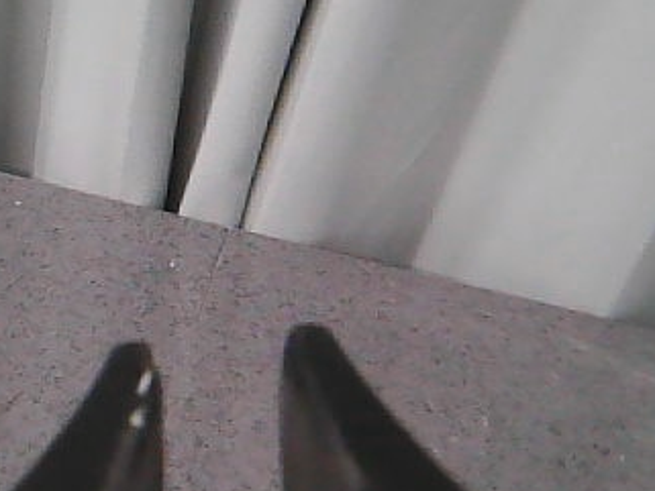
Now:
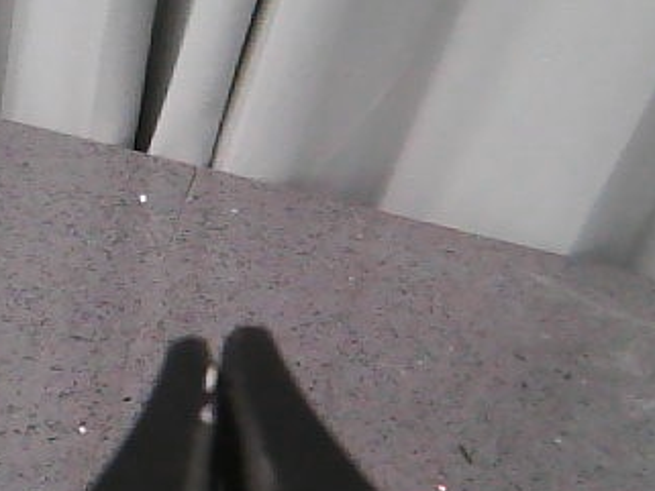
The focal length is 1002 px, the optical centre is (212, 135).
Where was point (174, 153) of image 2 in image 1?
[204, 215]
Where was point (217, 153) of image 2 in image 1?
[247, 216]
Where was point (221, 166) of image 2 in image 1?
[251, 227]
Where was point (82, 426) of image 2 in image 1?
out of view
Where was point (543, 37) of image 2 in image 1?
[577, 99]
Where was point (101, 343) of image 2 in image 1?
hidden
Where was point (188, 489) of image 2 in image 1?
on the gripper
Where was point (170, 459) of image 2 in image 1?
on the gripper
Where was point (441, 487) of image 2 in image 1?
out of view
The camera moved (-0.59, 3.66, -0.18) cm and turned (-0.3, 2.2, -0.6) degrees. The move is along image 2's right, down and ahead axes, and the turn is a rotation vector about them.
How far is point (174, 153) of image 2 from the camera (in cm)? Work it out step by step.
Same point in image 1: (204, 215)
Lens distortion: small
Without the rotation = (204, 215) rotated by (0.3, -2.2, 0.6) degrees = (165, 210)
Parallax in y = 210 - 153 = 57 px
Pixels from centre = 210 - 135 = 75 px
Depth = (focal length * move down - pixels from centre * move ahead) / parallax = (1002 * 3.66 - 75 * (-0.18)) / 57 = (3667.32 - (-13.5)) / 57 = 3680.82 / 57 = 64.6 cm
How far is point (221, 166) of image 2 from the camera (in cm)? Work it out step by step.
Same point in image 1: (251, 227)
Lens distortion: small
Without the rotation = (251, 227) rotated by (0.3, -2.2, 0.6) degrees = (212, 222)
Parallax in y = 222 - 166 = 56 px
Pixels from centre = 222 - 135 = 87 px
Depth = (focal length * move down - pixels from centre * move ahead) / parallax = (1002 * 3.66 - 87 * (-0.18)) / 56 = (3667.32 - (-15.66)) / 56 = 3682.98 / 56 = 65.8 cm
